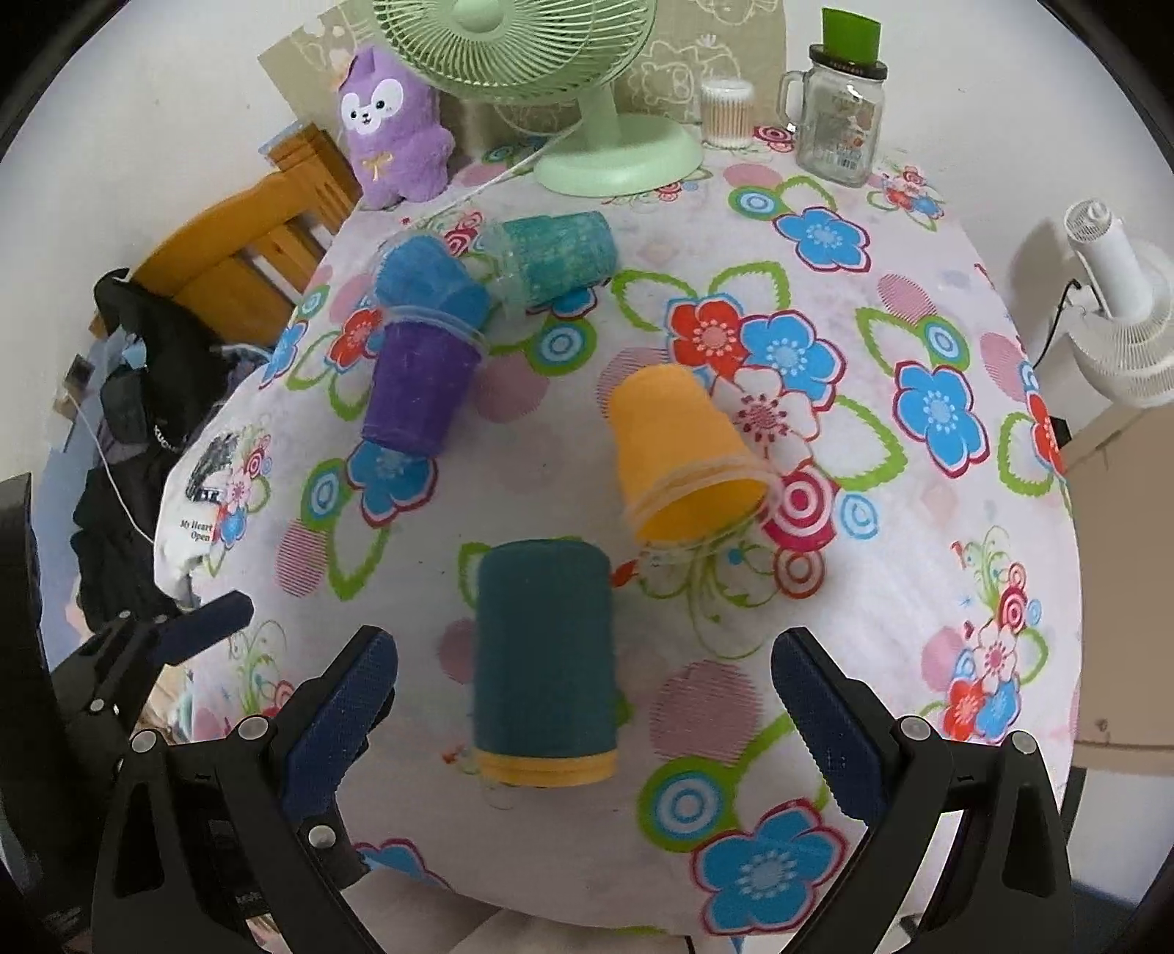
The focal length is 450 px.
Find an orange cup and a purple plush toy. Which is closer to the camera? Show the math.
Orange cup: at (690, 478), depth ≈ 17.3 cm
Purple plush toy: at (401, 147), depth ≈ 34.6 cm
Depths: 17.3 < 34.6
Closer to the camera: orange cup
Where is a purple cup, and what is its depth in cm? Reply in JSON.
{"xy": [430, 356], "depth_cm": 24.3}
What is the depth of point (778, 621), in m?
0.21
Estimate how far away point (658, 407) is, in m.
0.20
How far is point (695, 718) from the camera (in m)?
0.21
